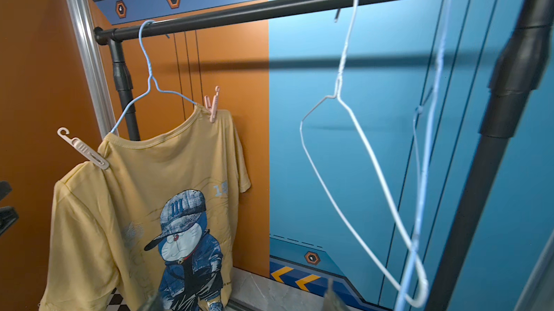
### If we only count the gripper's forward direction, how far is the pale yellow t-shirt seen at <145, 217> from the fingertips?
About 30.0 centimeters.

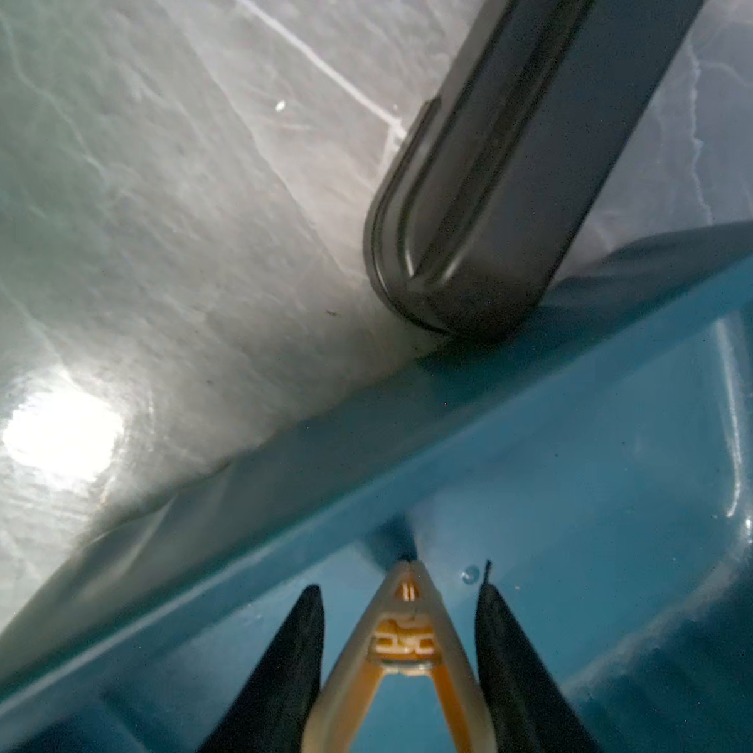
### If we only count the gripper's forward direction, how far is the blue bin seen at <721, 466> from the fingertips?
About 6.1 centimeters.

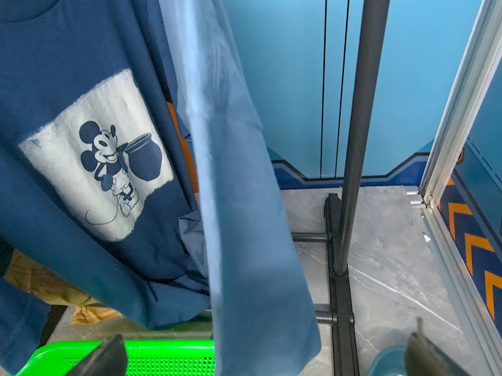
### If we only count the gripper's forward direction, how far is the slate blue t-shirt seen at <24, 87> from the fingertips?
About 23.4 centimeters.

